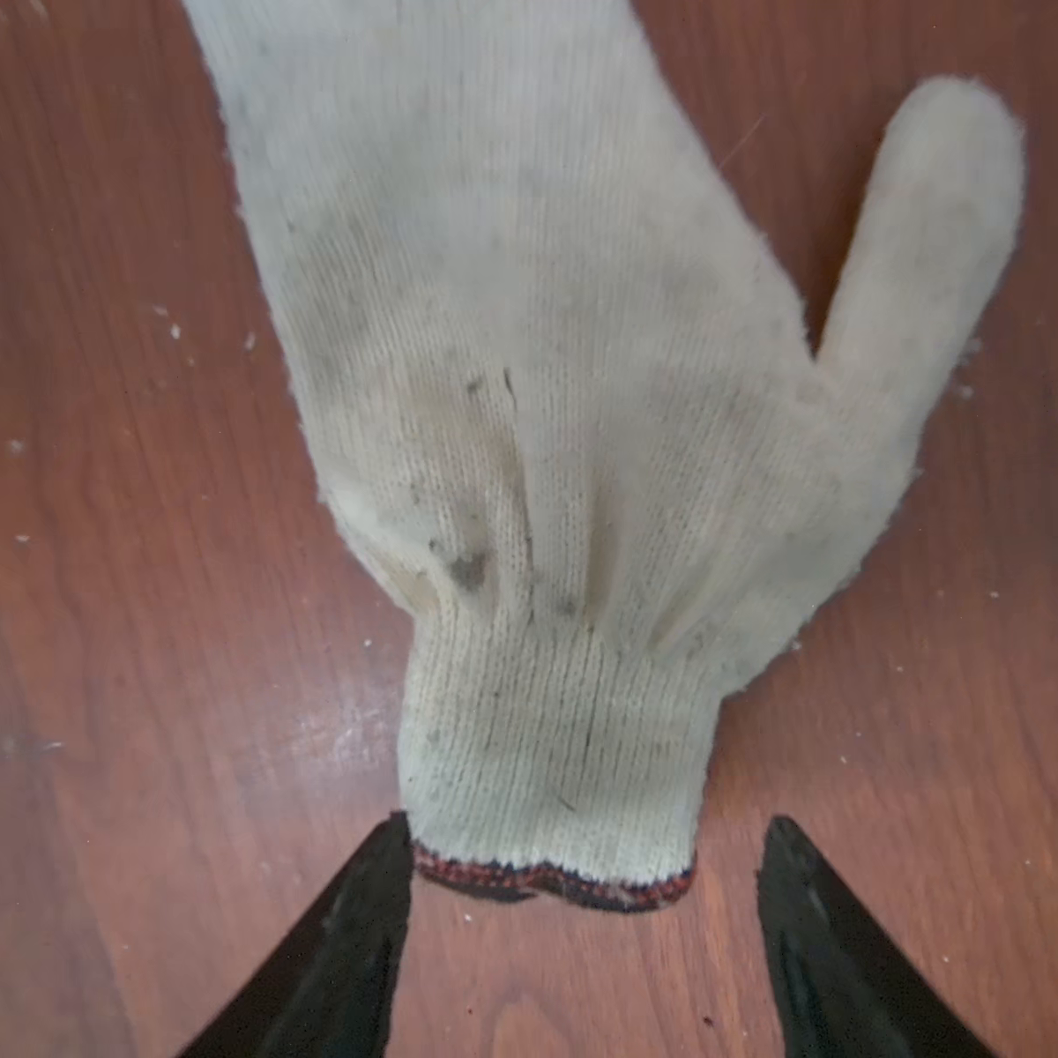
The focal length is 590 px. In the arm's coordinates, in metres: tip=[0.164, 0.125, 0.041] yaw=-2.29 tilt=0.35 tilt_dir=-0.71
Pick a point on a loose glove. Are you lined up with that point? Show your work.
Loose glove: at (550, 413)
Going straight down, the gripper lands at: (592, 794)
Error right in the picture: about -0.008 m
Error up in the picture: about 0.067 m
Picture right, in the arm's axes = (cos(yaw), sin(yaw)) = (cos(-2.29), sin(-2.29)) = (-0.659, -0.752)
Picture up, in the arm's axes = (-sin(yaw), cos(yaw)) = (0.752, -0.659)
Move = error right * picture right + error up * picture up = -0.008 * (-0.659, -0.752) + 0.067 * (0.752, -0.659) = (0.056, -0.038) m
Goal = tip + move = (0.164, 0.125) + (0.056, -0.038) = (0.220, 0.087) m
Length of the move = sqrt(0.056^2 + (-0.038)^2) = 0.068 m
Lined up (within 0.02 m)? 0.068 >= 0.02, so no
